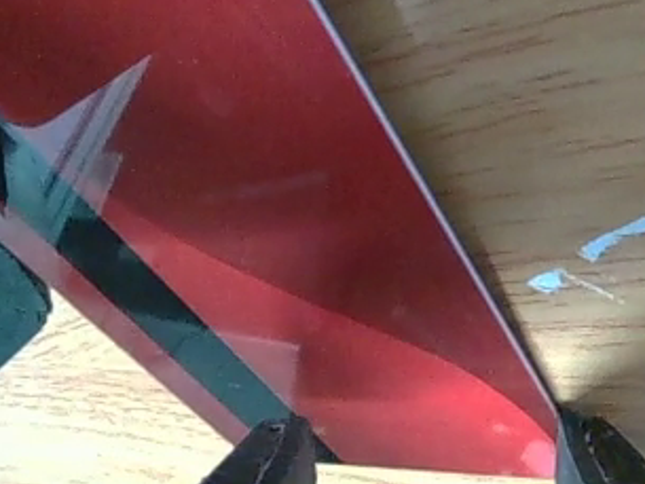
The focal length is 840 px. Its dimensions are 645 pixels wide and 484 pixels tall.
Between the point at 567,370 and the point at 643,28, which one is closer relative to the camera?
the point at 643,28

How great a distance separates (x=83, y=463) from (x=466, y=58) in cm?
14.1

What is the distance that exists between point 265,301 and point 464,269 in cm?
2.4

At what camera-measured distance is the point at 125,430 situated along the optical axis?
0.494 ft

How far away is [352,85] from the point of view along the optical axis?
0.062 meters

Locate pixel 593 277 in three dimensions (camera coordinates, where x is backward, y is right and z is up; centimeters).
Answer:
(-7.3, 2.4, -0.3)

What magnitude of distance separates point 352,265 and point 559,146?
25 mm

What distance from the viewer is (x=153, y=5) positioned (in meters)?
0.062

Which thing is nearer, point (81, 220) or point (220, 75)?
point (220, 75)

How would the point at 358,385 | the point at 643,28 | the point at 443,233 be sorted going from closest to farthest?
the point at 643,28 → the point at 443,233 → the point at 358,385

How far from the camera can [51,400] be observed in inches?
6.04

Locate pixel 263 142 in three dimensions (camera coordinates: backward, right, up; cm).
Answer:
(-7.0, -0.5, 0.8)

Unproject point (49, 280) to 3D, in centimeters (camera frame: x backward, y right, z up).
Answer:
(-10.2, -3.1, -0.4)

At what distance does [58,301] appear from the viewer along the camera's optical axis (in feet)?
0.396

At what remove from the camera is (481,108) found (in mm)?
63

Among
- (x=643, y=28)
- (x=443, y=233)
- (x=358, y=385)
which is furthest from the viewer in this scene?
(x=358, y=385)

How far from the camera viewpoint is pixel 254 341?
0.319 ft

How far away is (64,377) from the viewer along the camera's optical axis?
0.142 meters

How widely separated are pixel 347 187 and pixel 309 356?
31mm

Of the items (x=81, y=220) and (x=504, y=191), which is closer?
(x=504, y=191)

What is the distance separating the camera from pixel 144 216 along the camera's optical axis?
0.276 feet
